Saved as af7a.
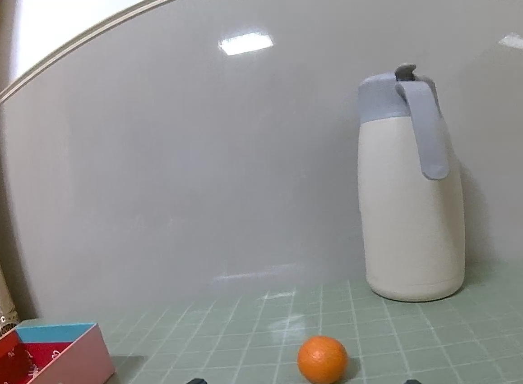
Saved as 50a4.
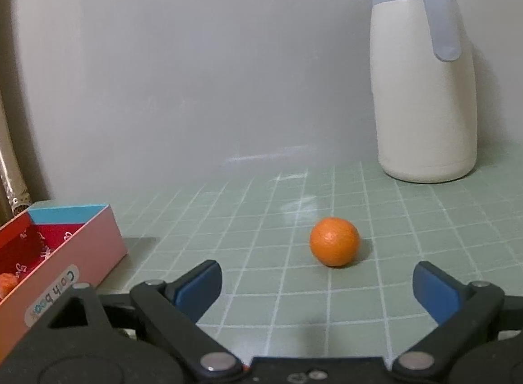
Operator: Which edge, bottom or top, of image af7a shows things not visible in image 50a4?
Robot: top
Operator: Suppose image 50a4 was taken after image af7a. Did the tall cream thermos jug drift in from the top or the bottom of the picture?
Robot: the bottom
